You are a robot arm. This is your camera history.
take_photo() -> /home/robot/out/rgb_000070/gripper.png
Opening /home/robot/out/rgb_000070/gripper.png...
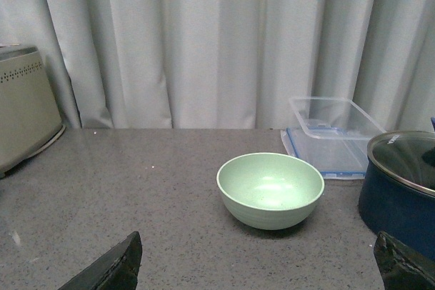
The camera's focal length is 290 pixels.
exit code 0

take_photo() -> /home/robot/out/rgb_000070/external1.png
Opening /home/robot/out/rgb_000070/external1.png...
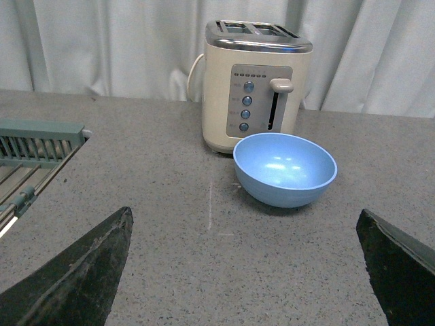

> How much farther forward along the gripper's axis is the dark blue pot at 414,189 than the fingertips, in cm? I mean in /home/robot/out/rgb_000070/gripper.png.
Estimated 17.1 cm.
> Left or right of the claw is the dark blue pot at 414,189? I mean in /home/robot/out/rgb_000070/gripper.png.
I'd say right.
